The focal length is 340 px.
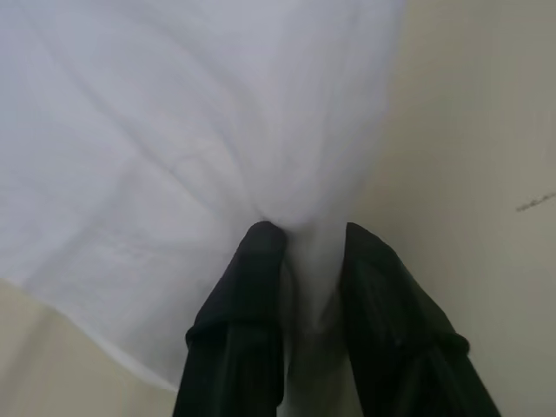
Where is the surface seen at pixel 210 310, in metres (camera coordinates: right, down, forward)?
(-0.013, 0.020, 0.067)

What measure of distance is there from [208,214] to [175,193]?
0.042ft

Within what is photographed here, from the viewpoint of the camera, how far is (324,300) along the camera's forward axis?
74 millimetres

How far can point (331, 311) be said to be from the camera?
74 mm

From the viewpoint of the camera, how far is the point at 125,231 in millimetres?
99

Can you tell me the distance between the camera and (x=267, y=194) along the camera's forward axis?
8.5cm

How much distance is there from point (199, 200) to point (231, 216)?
1.2cm

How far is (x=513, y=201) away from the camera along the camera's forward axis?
96 millimetres

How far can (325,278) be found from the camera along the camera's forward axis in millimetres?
74

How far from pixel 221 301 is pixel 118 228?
0.162 feet

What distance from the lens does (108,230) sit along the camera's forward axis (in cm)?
10.0

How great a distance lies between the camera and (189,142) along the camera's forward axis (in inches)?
3.93

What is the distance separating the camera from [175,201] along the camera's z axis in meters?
0.098

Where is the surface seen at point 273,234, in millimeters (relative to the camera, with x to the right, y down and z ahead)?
(-1, 5, 69)

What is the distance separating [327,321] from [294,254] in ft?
0.054

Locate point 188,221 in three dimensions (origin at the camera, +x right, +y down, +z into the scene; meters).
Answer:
(-0.025, 0.003, 0.096)
